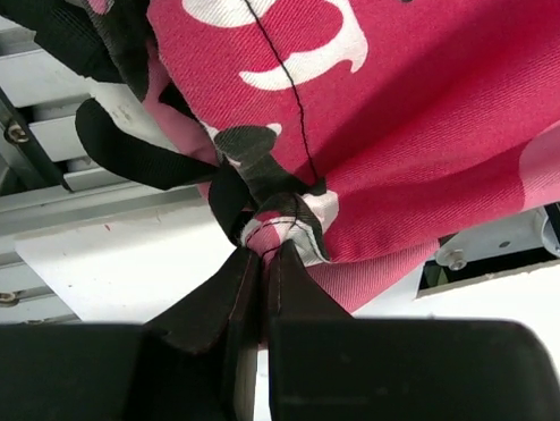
Question: Point (59, 32): less than 8.3 cm from camera?
1) No 2) Yes
Answer: 1) No

Question: Please tell me the depth of point (127, 115) as seen from the camera.
1) 15.0 cm 2) 6.8 cm 3) 3.1 cm 4) 32.9 cm
Answer: 1) 15.0 cm

Question: Please give distance of point (298, 271) from point (59, 32).
1) 20.2 cm 2) 9.9 cm
Answer: 2) 9.9 cm

Question: Does point (298, 271) or point (351, 129) sit farther from the camera?
1) point (351, 129) 2) point (298, 271)
Answer: 1) point (351, 129)

Question: Please report the distance between the lens and point (223, 142).
1) 19.8 cm 2) 12.1 cm
Answer: 2) 12.1 cm

Question: How far is point (351, 129) from point (223, 142)?
1) 7.2 cm 2) 2.2 cm 3) 4.0 cm
Answer: 3) 4.0 cm

Question: camera to point (265, 120) distance pls
1) 12.0 cm 2) 6.1 cm
Answer: 1) 12.0 cm

